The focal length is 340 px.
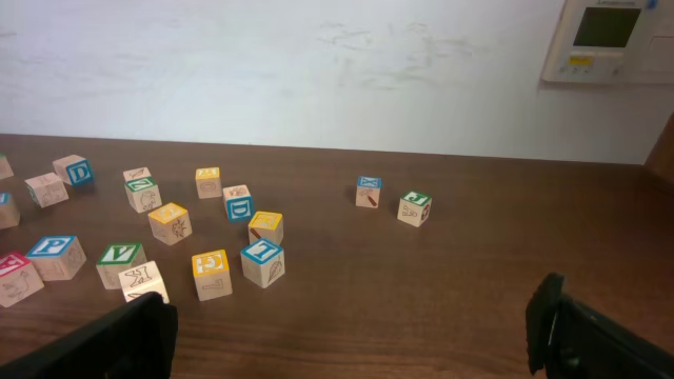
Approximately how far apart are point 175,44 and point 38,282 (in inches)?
15.88

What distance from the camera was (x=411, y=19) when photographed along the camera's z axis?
52.9cm

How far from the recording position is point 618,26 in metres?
0.52

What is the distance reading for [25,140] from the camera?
0.62m

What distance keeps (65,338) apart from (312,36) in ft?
1.81

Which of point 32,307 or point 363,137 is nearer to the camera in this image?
point 32,307

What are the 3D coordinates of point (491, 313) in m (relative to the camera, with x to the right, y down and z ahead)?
(0.146, 0.116, 0.316)

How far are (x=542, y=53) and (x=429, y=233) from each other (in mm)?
374

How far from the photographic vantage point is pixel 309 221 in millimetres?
431

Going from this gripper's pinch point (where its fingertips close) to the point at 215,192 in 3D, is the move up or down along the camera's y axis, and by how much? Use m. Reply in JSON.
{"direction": "up", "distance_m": 0.029}

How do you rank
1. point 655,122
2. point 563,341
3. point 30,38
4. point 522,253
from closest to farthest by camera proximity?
point 563,341, point 522,253, point 30,38, point 655,122

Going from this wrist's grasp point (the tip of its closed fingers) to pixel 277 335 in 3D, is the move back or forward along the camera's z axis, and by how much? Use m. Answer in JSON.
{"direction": "forward", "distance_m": 0.190}

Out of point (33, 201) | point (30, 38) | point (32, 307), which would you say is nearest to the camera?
point (32, 307)

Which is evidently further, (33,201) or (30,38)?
(30,38)

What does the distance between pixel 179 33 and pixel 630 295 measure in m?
0.69

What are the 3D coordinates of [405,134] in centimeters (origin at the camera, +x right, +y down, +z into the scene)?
(13.1, -9.9, 62.4)

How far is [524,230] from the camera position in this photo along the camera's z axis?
43.6 centimetres

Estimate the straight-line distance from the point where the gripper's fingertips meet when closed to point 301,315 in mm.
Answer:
225

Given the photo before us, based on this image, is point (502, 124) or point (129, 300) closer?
point (129, 300)

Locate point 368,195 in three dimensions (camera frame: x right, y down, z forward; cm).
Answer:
(4.6, 0.9, 45.9)

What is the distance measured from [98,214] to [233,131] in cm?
27.1

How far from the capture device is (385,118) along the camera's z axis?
610 millimetres

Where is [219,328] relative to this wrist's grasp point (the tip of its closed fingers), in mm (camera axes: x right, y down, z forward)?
(-97, 84, 193)

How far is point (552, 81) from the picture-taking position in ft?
1.84

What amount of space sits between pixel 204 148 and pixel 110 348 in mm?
592

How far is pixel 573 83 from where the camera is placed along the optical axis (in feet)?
1.87

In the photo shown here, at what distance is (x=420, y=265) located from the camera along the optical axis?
368mm
